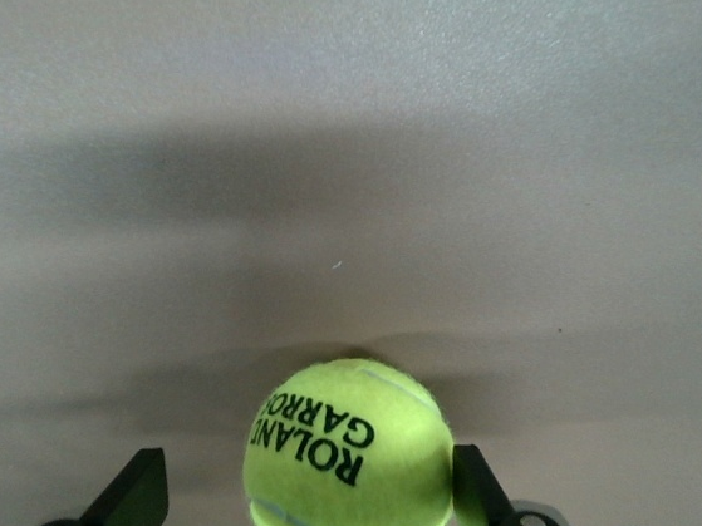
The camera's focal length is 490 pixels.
the depth at the ball? ~12.7 centimetres
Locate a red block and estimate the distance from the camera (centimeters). red block not visible
how far away is the surface at (403, 165) from the surface at (234, 359) ~9.5 centimetres
